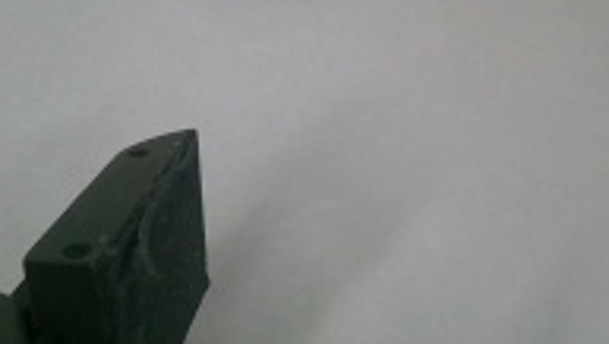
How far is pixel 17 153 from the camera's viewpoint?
13.4 centimetres

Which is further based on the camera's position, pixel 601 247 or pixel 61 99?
pixel 601 247

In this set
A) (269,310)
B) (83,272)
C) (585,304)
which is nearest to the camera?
(83,272)

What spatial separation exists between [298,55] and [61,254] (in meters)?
0.10

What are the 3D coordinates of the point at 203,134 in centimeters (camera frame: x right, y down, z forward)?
(-2.1, -0.8, 14.6)

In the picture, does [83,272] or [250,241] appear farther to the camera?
[250,241]

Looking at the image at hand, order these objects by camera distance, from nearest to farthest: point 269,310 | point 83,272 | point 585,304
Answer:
1. point 83,272
2. point 269,310
3. point 585,304

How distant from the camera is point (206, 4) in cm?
15.9

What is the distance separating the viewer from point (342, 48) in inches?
6.45

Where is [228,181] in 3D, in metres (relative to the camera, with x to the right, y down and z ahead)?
(-0.015, 0.002, 0.143)

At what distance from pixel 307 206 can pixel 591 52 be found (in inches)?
3.88

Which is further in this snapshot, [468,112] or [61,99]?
[468,112]

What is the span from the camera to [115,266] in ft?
0.23

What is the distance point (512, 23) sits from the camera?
18.3cm

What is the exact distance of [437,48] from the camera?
0.17m

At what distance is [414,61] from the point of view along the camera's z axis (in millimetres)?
169

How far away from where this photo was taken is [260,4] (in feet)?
0.53

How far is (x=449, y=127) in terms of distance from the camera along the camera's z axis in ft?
0.54

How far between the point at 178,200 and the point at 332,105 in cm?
7.3

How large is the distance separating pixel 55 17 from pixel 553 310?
0.13m

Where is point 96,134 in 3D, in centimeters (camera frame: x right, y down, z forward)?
(-4.1, -0.8, 14.0)

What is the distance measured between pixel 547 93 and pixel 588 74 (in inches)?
0.66
